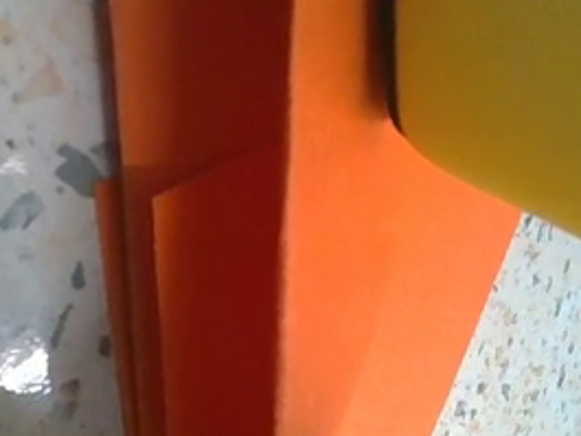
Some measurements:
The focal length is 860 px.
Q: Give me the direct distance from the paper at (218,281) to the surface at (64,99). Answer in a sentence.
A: The direct distance between the paper at (218,281) and the surface at (64,99) works out to 0.020m.
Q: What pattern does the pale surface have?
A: speckles and stone-like flecks
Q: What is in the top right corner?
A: a smooth yellow object
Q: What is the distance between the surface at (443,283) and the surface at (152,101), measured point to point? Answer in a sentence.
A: The surface at (443,283) and the surface at (152,101) are 0.052m apart.
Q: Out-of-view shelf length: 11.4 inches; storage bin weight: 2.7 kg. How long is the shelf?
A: 11.4 inches
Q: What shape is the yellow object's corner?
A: The yellow object's corner is rounded.
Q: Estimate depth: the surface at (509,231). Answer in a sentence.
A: Looking through the camera, the surface at (509,231) is about 0.120m away.
